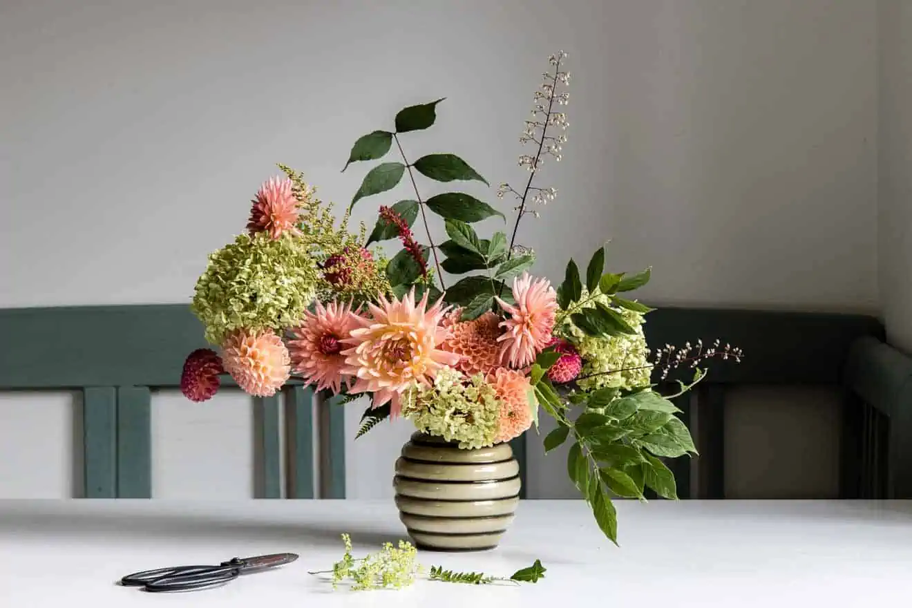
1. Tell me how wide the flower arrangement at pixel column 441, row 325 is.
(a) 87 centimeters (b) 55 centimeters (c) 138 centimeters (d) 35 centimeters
(b)
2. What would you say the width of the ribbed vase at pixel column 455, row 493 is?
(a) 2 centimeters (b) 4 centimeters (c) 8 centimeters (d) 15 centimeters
(d)
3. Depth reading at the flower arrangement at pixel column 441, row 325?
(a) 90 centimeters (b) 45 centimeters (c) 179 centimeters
(c)
